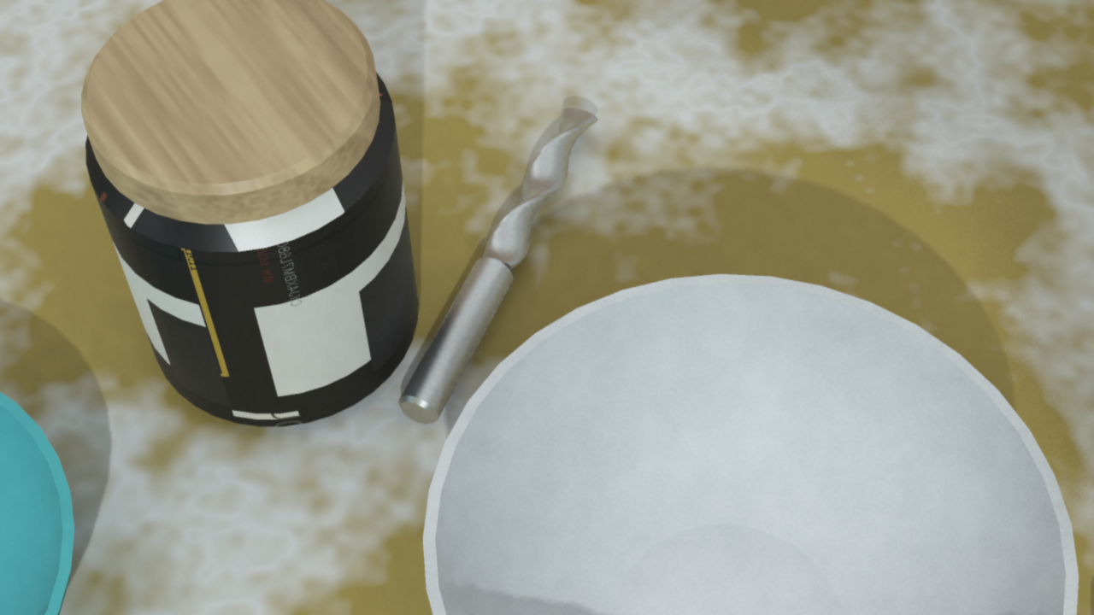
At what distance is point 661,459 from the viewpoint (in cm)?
44.9

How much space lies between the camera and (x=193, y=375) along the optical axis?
0.452 metres

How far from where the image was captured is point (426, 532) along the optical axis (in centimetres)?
38.5

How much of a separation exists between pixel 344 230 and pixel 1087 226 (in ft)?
0.816

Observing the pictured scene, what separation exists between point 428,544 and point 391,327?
0.095m

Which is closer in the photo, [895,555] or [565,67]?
[895,555]

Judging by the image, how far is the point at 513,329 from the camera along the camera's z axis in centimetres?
49.2

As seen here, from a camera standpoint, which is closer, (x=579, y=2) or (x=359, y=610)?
(x=359, y=610)

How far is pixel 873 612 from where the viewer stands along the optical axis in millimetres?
428

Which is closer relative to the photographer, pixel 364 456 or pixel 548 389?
pixel 548 389

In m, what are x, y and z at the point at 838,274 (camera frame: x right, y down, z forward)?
(0.092, -0.010, 0.503)

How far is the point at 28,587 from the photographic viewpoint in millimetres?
428

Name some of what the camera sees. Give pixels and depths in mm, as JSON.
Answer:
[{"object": "jar", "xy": [255, 203], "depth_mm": 390}]

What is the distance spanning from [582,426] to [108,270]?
170 mm

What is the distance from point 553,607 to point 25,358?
185 millimetres

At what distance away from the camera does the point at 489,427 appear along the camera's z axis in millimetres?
413

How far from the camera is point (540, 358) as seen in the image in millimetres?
420

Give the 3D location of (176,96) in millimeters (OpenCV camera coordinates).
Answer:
(-94, -53, 402)
